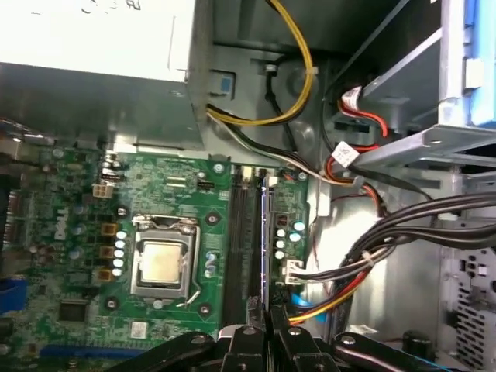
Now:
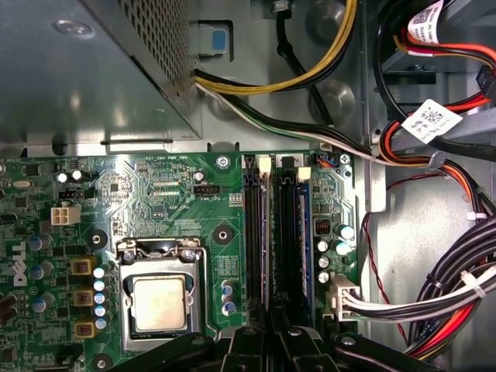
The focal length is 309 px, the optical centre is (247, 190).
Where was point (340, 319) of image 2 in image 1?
[286, 282]
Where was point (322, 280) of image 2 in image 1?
[277, 257]
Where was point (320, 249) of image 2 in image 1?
[278, 234]
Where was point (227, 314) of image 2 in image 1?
[208, 276]
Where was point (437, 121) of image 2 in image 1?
[347, 154]
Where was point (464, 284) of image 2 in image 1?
[363, 258]
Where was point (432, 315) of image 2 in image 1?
[344, 275]
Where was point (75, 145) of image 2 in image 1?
[113, 143]
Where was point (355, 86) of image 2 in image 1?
[316, 127]
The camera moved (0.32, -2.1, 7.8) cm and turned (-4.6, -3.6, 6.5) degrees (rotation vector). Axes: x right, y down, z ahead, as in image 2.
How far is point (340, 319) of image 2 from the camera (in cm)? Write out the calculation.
In image 1: (286, 282)
Lens distortion: small
With the camera's turn undone = (286, 282) rotated by (4.6, 3.6, -6.5) degrees = (314, 250)
Parallax in y = 250 - 319 = -69 px
Pixels from centre = 250 - 190 = 60 px
Depth = (focal length * move down - pixels from centre * move ahead) / parallax = (309 * (-2.1) - 60 * 7.8) / (-69) = (-648.9 - 468) / (-69) = -1116.9 / (-69) = 16.2 cm
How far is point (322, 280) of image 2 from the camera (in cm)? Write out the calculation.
In image 1: (277, 257)
Lens distortion: small
With the camera's turn undone = (277, 257) rotated by (4.6, 3.6, -6.5) degrees = (302, 227)
Parallax in y = 227 - 280 = -53 px
Pixels from centre = 227 - 190 = 37 px
Depth = (focal length * move down - pixels from centre * move ahead) / parallax = (309 * (-2.1) - 37 * 7.8) / (-53) = (-648.9 - 288.6) / (-53) = -937.5 / (-53) = 17.7 cm
